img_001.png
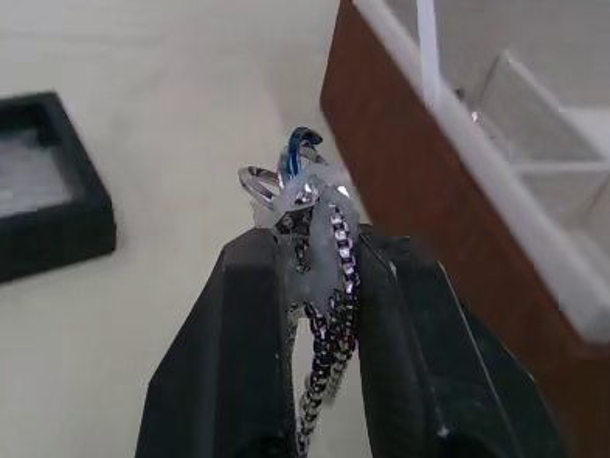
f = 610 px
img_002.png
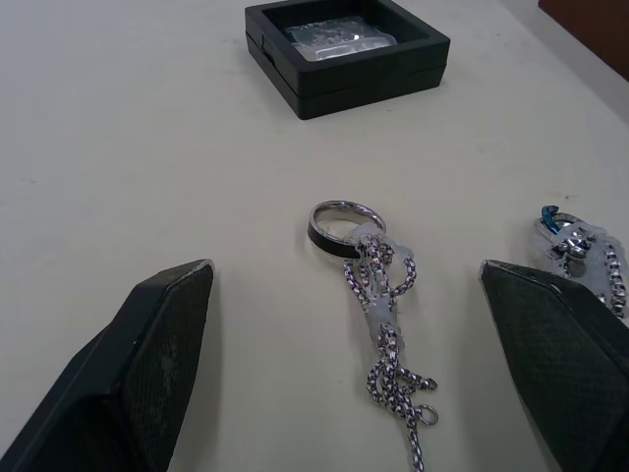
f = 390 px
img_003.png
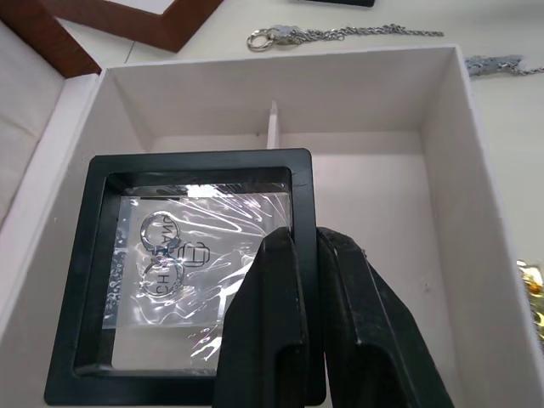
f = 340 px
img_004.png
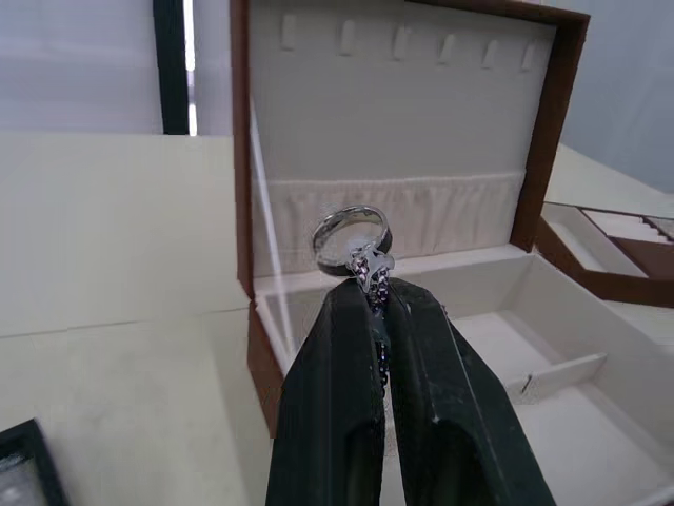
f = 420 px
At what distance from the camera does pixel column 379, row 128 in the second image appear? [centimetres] approx. 15.0 centimeters
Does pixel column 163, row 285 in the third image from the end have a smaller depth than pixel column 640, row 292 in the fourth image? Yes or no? yes
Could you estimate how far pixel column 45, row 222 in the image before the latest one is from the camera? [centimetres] approx. 13.0 centimeters
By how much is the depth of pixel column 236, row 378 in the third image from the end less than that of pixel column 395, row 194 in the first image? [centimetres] 10.5 centimeters
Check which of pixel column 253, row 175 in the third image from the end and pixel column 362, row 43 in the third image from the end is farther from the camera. pixel column 362, row 43 in the third image from the end
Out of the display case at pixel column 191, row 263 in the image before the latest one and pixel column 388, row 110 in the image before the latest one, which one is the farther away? pixel column 388, row 110 in the image before the latest one
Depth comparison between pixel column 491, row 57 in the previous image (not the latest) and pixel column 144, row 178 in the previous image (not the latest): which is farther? pixel column 491, row 57 in the previous image (not the latest)
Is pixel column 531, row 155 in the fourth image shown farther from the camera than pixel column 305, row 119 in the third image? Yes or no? yes
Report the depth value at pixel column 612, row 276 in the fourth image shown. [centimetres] approx. 37.7 centimeters
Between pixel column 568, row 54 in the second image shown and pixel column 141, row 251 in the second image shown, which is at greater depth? pixel column 568, row 54 in the second image shown
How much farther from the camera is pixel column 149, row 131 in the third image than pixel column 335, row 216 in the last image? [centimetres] 8.0 centimeters
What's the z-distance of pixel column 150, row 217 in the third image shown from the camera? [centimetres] approx. 10.4 centimeters
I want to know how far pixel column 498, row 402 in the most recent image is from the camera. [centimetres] approx. 6.3 centimeters
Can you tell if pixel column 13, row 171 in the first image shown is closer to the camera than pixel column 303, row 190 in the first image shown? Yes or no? no
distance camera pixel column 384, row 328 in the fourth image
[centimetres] approx. 8.8 centimeters
